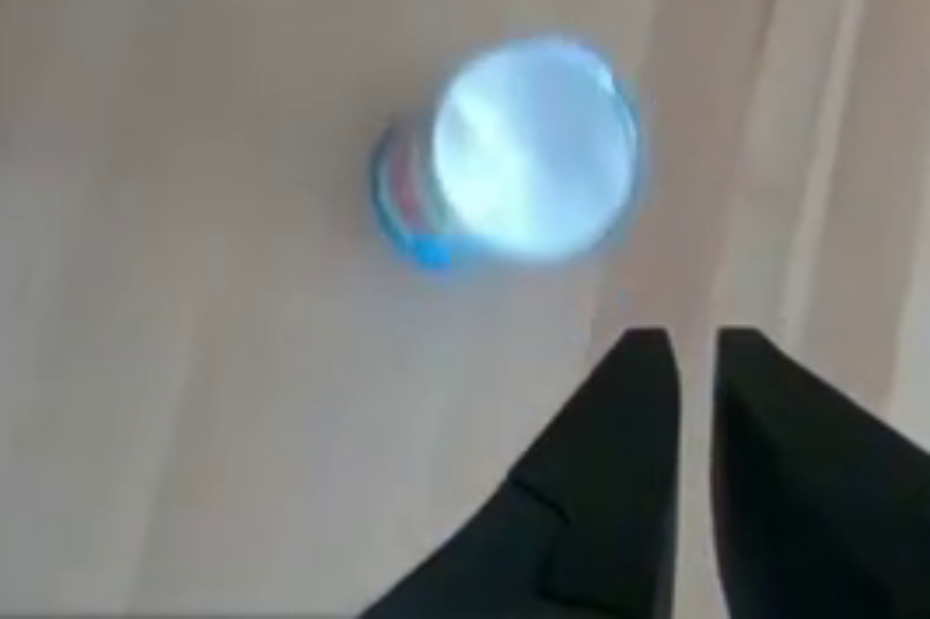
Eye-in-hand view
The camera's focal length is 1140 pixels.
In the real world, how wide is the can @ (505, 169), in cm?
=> 6.4 cm
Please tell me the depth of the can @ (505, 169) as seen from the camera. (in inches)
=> 13.3 in
